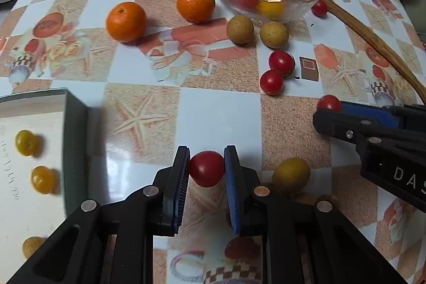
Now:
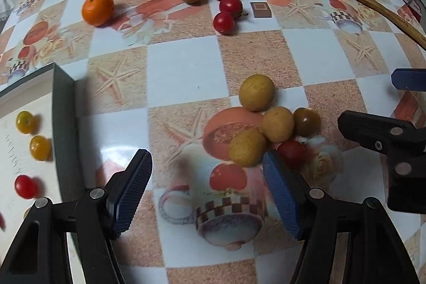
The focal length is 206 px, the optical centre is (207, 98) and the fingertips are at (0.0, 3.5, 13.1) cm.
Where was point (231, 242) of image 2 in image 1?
out of view
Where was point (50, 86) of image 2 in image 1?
[60, 110]
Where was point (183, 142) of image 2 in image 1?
[207, 211]
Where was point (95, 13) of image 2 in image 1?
[122, 29]
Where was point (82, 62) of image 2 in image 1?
[98, 85]
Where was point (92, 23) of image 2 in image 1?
[116, 38]
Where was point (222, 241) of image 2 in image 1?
out of view
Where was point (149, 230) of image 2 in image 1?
[157, 281]
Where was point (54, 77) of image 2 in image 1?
[66, 104]
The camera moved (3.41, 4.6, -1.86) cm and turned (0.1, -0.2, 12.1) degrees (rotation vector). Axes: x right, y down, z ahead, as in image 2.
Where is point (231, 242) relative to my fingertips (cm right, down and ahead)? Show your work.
Match in image 1: out of view, so can't triangulate
Depth ≈ 11.9 cm
Right of the camera ≈ 1.7 cm
Down from the camera ≈ 10.1 cm
From the fingertips = (right, down, depth) - fingertips = (1.7, 10.1, 11.9) - (0.0, 3.5, 13.1) = (1.7, 6.6, -1.2) cm
If I closed now, would that point be between the fingertips? no
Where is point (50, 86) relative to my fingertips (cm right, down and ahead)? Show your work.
Match in image 1: (60, 110)
Lens distortion: too large to triangulate
Depth ≈ 15.9 cm
Right of the camera ≈ -15.5 cm
Down from the camera ≈ -1.2 cm
From the fingertips = (right, down, depth) - fingertips = (-15.5, -1.2, 15.9) - (0.0, 3.5, 13.1) = (-15.5, -4.7, 2.8) cm
If I closed now, would that point be between the fingertips? no
